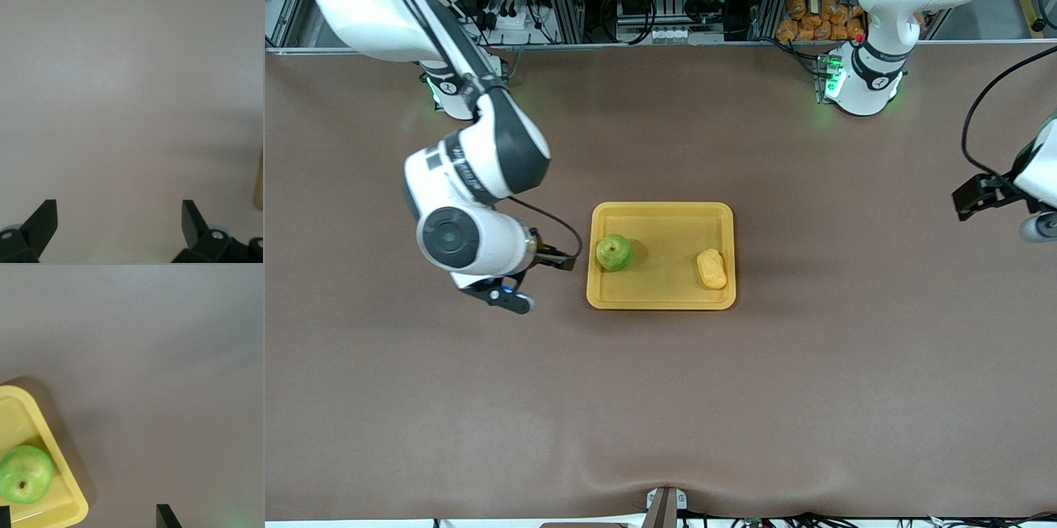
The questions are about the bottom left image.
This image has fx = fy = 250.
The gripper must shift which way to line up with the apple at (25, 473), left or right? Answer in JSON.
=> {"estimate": "left"}
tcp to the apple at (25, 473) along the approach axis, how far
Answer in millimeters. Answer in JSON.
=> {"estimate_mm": 160}
